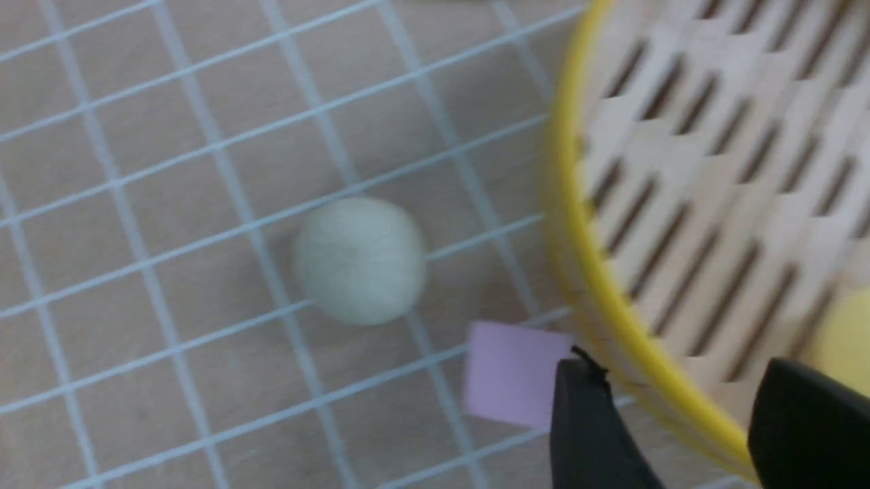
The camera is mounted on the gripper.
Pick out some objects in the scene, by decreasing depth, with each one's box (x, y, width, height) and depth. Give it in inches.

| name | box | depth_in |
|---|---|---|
| pale green round object | [294, 198, 133, 128] | 8.7 |
| yellow round object | [814, 289, 56, 107] | 8.1 |
| purple block | [464, 322, 109, 108] | 8.0 |

